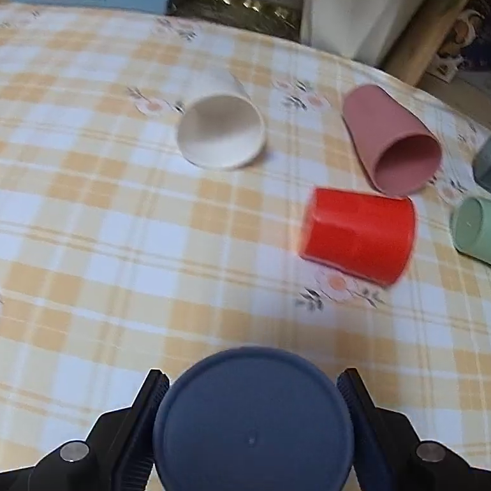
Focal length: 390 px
### If one sentence says the red cup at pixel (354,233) is not left of centre and another says the red cup is not right of centre, which sentence is correct, the second or the first?
the first

### Which vertical edge of the picture, right or left, is nearest to the red cup?
right

